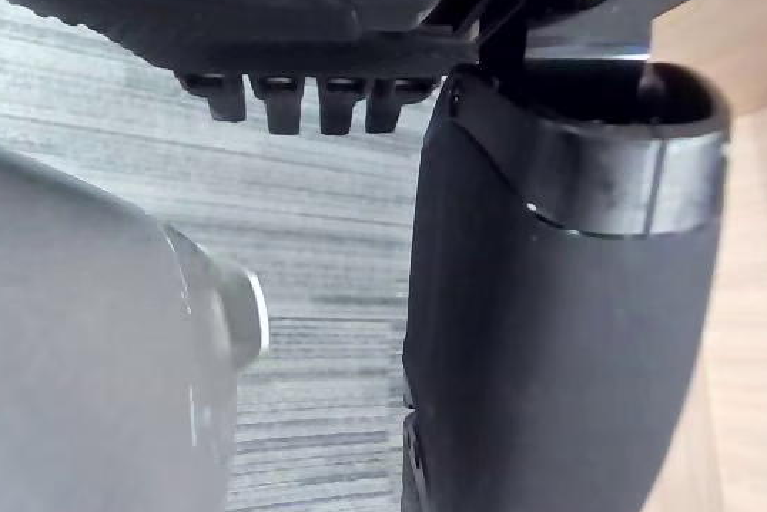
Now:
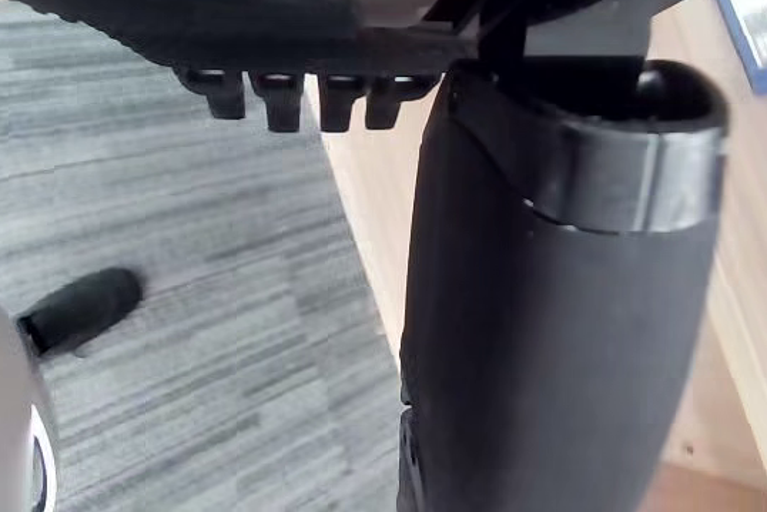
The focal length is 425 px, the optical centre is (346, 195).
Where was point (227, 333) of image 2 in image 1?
[306, 394]
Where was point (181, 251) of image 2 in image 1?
[291, 280]
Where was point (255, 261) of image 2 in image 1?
[361, 321]
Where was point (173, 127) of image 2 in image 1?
[326, 146]
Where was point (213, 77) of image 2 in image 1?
on the gripper
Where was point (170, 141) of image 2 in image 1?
[319, 159]
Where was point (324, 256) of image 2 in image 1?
hidden
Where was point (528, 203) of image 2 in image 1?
on the gripper
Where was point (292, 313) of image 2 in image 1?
[382, 398]
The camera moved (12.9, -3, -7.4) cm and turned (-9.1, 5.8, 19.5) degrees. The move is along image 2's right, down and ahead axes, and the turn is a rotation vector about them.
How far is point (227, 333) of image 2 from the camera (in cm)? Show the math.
Match in image 1: (306, 394)
Lens distortion: small
With the camera's turn undone = (306, 394) rotated by (9.1, -5.8, -19.5) degrees = (321, 328)
Shift in x = 321 - 227 = 94 px
Pixels from centre = 321 - 346 = -25 px
Depth = (focal length · move right - pixels from centre · move ahead) / shift = (425 · 12.9 - (-25) · (-7.4)) / 94 = (5482.5 - 185) / 94 = 5297.5 / 94 = 56.4 cm
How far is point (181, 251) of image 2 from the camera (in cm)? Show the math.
Match in image 1: (291, 280)
Lens distortion: small
With the camera's turn undone = (291, 280) rotated by (9.1, -5.8, -19.5) degrees = (269, 234)
Shift in x = 269 - 181 = 88 px
Pixels from centre = 269 - 346 = -77 px
Depth = (focal length · move right - pixels from centre · move ahead) / shift = (425 · 12.9 - (-77) · (-7.4)) / 88 = (5482.5 - 569.8) / 88 = 4912.7 / 88 = 55.8 cm
